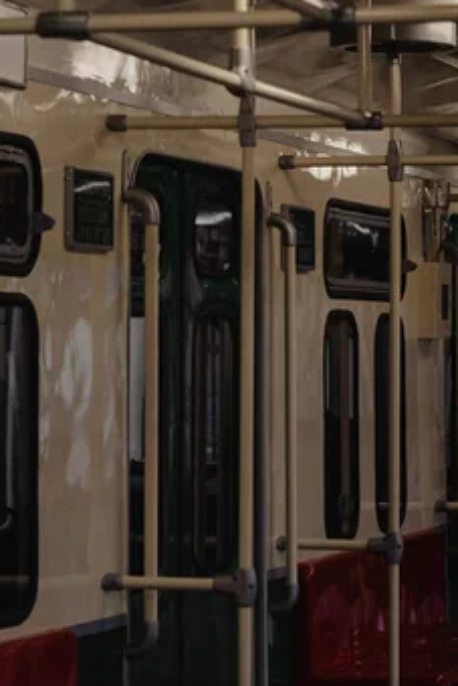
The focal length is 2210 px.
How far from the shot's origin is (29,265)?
633cm

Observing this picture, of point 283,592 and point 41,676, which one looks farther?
point 283,592

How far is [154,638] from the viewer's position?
6.78 meters

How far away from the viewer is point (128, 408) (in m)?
6.99

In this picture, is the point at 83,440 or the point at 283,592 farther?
the point at 283,592

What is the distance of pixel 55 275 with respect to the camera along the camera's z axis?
650 cm

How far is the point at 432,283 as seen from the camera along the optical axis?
34.0 ft

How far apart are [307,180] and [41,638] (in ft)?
9.63

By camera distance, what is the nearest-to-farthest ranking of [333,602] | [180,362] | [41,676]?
1. [41,676]
2. [180,362]
3. [333,602]

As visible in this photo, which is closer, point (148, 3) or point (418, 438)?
point (148, 3)

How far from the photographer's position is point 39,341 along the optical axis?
6383mm

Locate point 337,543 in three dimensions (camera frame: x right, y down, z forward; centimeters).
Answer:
(40, 73, 807)

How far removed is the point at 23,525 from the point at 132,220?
3.97 ft

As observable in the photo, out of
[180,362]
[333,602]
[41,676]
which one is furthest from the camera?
[333,602]

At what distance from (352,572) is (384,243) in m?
1.47

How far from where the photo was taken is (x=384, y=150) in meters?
9.46

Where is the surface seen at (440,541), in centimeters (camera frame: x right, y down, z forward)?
(100, 93, 1043)

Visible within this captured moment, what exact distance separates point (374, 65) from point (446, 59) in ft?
1.03

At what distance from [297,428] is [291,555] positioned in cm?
90

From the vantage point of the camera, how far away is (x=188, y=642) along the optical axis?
7.50 m

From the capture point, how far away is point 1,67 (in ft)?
19.5

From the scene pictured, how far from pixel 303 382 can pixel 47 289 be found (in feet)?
7.92

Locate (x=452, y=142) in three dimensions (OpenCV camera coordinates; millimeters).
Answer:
(1118, -1002, 11002)
